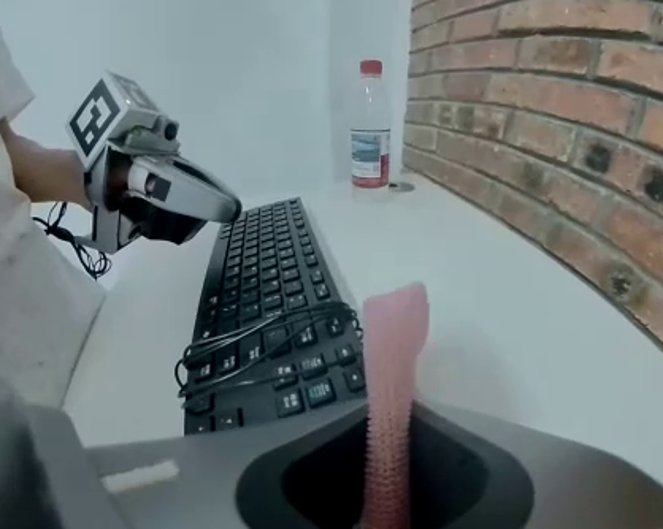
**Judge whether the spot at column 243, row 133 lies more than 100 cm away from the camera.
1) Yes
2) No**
2)

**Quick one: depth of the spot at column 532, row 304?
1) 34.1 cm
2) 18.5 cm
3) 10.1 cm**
2)

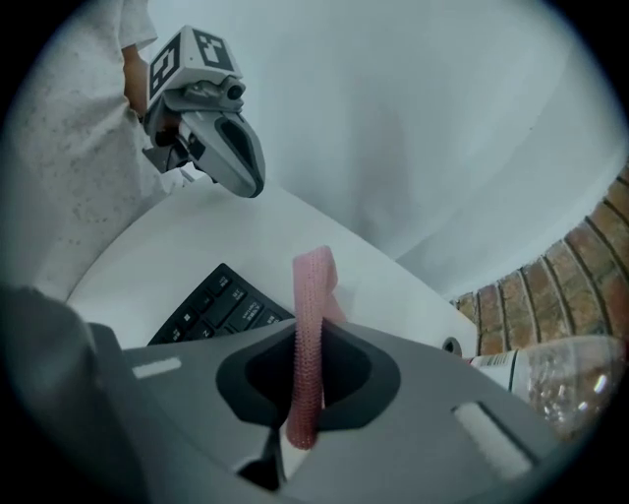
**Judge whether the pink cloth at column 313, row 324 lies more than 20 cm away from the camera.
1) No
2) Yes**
1)

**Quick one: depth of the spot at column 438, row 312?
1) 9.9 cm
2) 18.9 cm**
2)

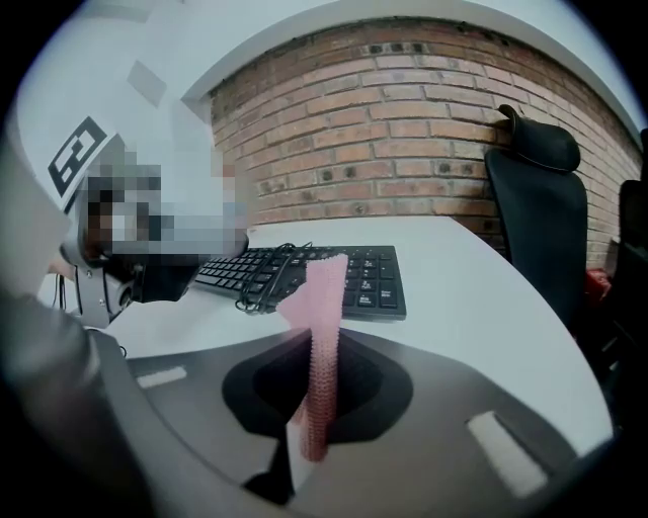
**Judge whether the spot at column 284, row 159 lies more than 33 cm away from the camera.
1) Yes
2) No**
1)

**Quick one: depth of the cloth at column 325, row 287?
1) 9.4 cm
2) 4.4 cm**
1)

